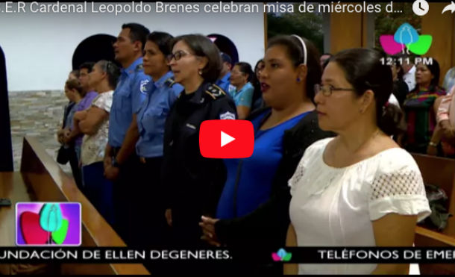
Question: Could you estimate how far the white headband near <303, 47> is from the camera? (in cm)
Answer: Maybe 330.4 cm.

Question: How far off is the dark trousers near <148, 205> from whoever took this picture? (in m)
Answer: Depth: 4.531 m.

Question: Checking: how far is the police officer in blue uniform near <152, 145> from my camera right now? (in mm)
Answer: It's 4384 mm away.

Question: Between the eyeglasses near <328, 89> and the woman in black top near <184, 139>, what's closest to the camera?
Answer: The eyeglasses, by the look of it.

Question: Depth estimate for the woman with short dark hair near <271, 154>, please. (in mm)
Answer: Roughly 3355 mm from the viewpoint.

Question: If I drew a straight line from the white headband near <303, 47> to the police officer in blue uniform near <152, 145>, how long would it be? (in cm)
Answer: Best guess: 128.5 cm.

